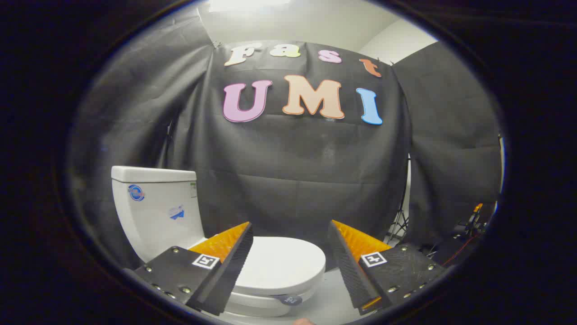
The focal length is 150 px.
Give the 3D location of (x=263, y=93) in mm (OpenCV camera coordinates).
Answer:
(-170, -496, 738)

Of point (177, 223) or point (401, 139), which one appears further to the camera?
point (401, 139)

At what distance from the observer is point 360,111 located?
771 mm

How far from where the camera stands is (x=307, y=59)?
778mm

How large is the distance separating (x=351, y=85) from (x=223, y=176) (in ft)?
3.362

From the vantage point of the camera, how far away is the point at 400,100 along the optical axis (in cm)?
81.0

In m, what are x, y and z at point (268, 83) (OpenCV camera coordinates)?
(-0.145, -0.586, 0.743)

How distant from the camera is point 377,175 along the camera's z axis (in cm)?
74.4

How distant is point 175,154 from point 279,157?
61.6 cm

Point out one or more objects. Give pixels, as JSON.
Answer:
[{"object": "white lid", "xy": [282, 264]}]

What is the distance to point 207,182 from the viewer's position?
70.4 centimetres

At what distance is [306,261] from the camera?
37.0cm

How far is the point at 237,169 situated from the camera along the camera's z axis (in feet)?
2.297

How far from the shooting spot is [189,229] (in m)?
0.461

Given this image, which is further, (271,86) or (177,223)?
(271,86)

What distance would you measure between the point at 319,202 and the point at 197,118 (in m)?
0.871

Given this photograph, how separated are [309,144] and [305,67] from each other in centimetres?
64.9
